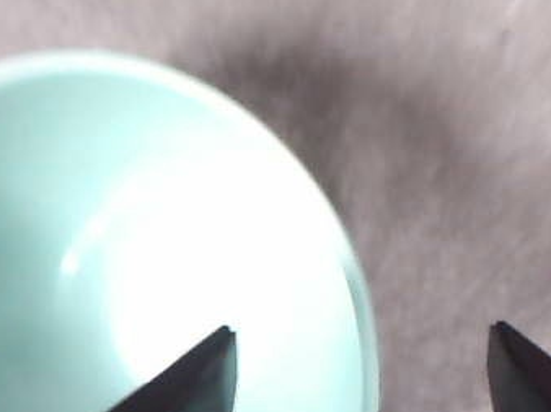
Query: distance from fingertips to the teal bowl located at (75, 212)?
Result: About 103 millimeters straight-line.
